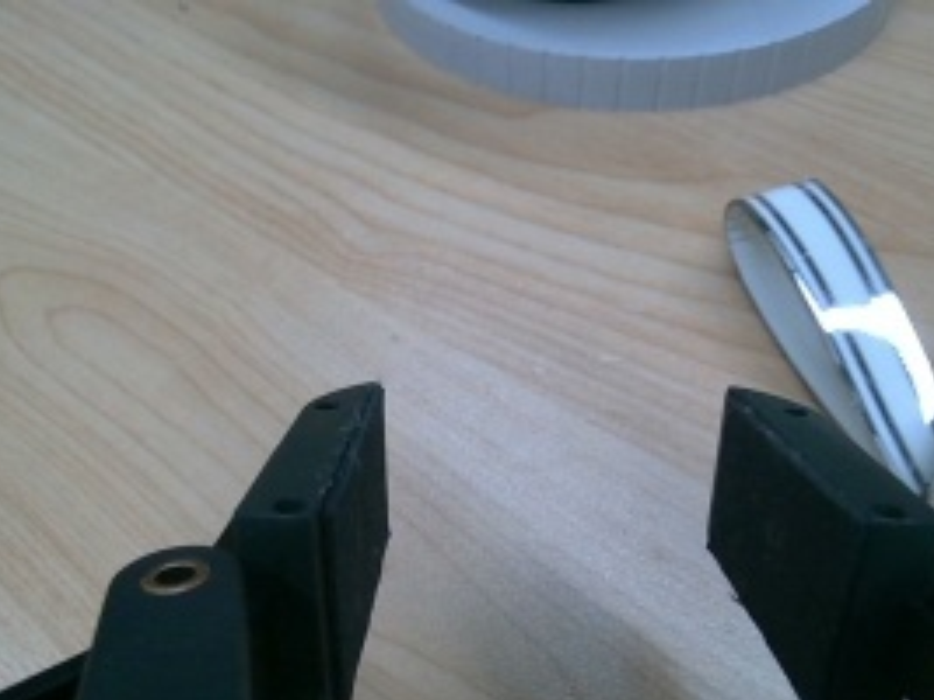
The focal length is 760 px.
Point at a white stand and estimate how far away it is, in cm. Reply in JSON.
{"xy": [606, 54], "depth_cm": 19.7}
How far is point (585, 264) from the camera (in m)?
0.17
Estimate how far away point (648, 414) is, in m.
0.15
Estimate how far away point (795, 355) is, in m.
0.15
